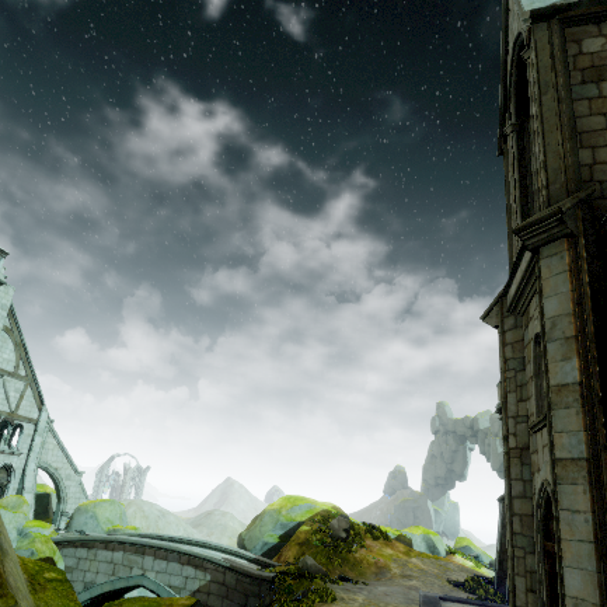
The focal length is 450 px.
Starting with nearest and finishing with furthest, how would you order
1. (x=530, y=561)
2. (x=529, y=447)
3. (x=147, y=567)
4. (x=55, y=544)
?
(x=530, y=561)
(x=529, y=447)
(x=147, y=567)
(x=55, y=544)

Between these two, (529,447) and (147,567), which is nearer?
(529,447)

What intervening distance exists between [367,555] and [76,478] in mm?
21748

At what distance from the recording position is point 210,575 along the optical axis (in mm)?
17956

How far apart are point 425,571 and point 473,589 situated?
9.79ft

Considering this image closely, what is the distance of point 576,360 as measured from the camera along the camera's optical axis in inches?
299

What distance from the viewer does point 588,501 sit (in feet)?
22.0

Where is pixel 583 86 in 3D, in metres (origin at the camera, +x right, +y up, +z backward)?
(5.88, 4.49, -10.44)

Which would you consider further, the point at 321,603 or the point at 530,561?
the point at 321,603

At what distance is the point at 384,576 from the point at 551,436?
54.3 feet

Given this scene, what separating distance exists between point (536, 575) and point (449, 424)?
72.7 meters

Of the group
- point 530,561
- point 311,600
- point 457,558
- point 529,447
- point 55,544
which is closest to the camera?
point 530,561

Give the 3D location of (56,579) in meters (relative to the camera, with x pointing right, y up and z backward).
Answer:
(-5.16, -5.78, -8.49)

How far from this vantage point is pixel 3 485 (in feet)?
82.1

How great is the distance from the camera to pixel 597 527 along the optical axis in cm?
652

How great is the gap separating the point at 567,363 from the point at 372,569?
17501 mm

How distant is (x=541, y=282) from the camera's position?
8.72 m

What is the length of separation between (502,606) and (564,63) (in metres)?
17.8

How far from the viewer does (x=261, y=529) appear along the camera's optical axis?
24501 mm

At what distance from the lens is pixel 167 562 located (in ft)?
60.9

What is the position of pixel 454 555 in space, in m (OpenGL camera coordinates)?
(11.16, -18.87, -32.13)

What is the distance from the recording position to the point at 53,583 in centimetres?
830

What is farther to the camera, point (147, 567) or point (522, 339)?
point (147, 567)
